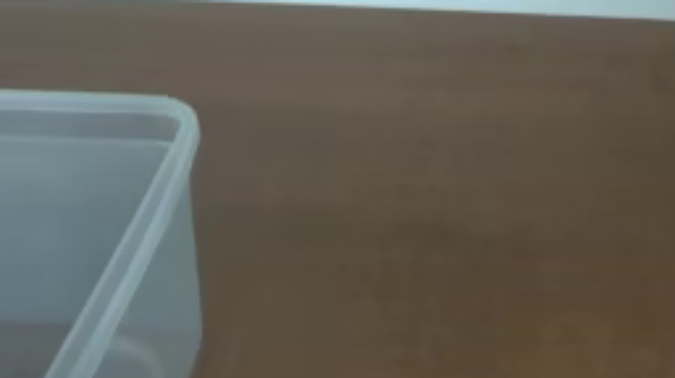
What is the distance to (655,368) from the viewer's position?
0.323 meters

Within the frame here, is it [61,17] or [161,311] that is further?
[61,17]

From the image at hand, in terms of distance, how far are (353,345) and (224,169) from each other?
0.483 feet

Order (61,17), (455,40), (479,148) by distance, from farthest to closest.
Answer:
(61,17) > (455,40) > (479,148)

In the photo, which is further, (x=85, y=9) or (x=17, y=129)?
(x=85, y=9)

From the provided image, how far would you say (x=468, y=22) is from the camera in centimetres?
60.1

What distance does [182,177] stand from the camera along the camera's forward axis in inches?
10.90

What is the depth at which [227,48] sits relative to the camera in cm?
58.0

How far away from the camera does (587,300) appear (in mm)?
357

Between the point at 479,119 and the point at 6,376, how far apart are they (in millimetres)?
270

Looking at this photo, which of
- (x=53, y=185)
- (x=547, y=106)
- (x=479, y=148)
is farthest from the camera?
(x=547, y=106)

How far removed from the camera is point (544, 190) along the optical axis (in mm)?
426

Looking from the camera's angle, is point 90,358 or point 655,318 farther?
point 655,318

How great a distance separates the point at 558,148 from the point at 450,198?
77 millimetres

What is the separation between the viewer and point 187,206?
0.298 meters

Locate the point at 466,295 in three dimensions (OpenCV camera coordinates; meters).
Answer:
(0.056, 0.046, 0.367)

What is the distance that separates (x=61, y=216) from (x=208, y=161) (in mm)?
139

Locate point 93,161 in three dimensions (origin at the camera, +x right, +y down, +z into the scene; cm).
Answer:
(-8.3, -1.0, 31.7)

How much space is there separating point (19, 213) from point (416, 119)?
227mm

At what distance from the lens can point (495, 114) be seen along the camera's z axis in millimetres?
492

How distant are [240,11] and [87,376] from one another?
0.450m

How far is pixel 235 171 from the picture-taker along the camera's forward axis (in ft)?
1.495

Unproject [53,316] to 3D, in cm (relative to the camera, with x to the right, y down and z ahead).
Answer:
(-10.8, 4.9, 36.2)
